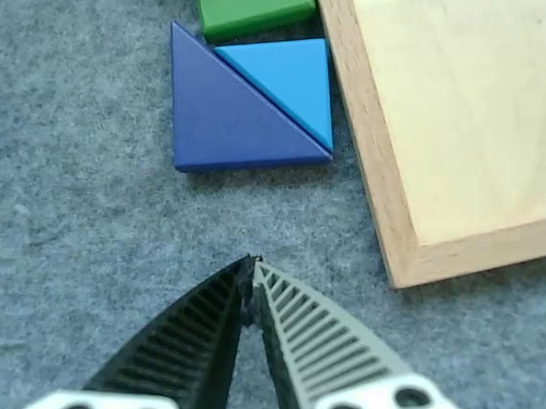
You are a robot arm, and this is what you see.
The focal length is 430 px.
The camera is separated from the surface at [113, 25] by 5.7 in.
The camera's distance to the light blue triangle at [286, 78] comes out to 5.0 in.
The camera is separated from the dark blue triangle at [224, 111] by 5.0 in.
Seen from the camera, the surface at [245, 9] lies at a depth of 5.1 in.
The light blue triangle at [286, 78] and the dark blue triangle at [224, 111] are 0.8 in apart.
